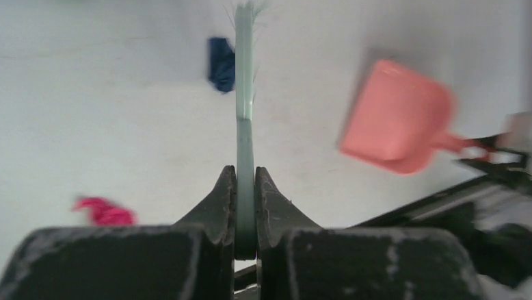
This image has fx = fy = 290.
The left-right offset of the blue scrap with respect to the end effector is 0.034m left.
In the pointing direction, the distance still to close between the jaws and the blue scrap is 0.215m.
